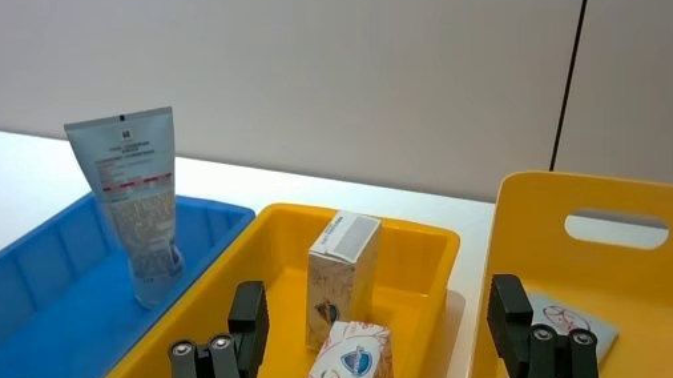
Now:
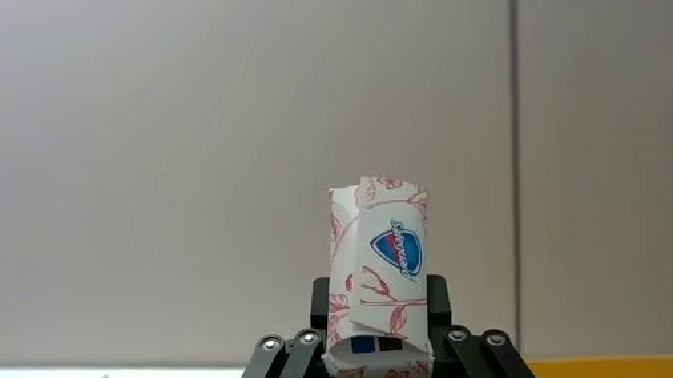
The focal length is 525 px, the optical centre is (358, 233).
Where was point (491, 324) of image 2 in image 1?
[524, 157]
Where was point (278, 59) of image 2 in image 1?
out of view
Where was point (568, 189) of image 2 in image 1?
[630, 22]
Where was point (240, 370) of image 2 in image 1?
[285, 175]
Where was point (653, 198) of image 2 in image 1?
out of view
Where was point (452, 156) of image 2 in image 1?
out of view
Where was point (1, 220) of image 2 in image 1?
out of view
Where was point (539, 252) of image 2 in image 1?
[586, 88]
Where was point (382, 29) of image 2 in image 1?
out of view
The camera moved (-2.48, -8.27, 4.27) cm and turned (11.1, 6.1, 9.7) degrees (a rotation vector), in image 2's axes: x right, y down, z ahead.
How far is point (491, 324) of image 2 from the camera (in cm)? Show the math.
Match in image 1: (524, 157)
Lens distortion: small
With the camera's turn undone = (524, 157) rotated by (-11.1, -6.1, -9.7) degrees = (457, 238)
Shift in y = 238 - 324 = -86 px
Pixels from centre = 238 - 233 = 5 px
Depth = (focal length · move down - pixels from centre · move ahead) / shift = (525 · (-8.27) - 5 · 4.27) / (-86) = (-4341.75 - 21.35) / (-86) = -4363.1 / (-86) = 50.7 cm
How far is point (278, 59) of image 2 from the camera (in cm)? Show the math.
Match in image 1: out of view, so can't triangulate
Depth ≈ 45.0 cm
